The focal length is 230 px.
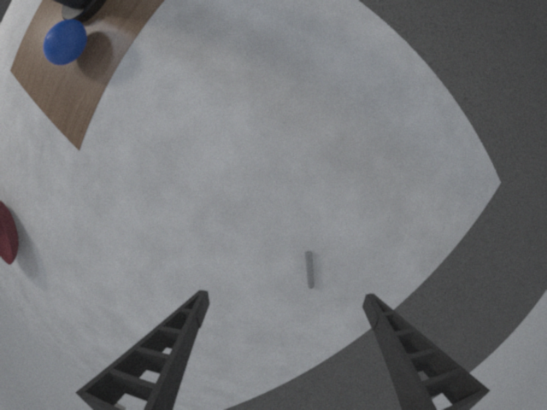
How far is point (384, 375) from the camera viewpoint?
5.442ft

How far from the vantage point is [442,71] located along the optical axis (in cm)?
87.4

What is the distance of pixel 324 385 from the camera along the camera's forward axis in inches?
66.21

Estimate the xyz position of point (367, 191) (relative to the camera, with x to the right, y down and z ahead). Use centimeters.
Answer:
(9.8, -1.4, 22.6)

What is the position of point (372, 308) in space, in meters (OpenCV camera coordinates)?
(0.058, 0.061, 0.118)

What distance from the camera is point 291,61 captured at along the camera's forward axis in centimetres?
18.9

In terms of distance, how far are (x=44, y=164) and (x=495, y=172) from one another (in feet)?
2.150

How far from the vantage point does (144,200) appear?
0.771ft

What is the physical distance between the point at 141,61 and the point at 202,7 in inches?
3.44

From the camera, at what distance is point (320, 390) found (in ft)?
5.638

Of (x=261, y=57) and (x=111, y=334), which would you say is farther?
(x=111, y=334)

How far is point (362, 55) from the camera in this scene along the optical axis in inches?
7.20

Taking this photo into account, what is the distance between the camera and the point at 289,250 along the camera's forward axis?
0.817ft

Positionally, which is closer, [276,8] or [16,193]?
[276,8]

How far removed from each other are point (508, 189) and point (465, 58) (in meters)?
0.991

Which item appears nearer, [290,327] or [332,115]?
[332,115]

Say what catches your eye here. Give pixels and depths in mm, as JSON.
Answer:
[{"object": "ball", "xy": [73, 45], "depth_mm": 142}, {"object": "bowl", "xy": [14, 232], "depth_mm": 241}]

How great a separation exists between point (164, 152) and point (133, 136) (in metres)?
0.045
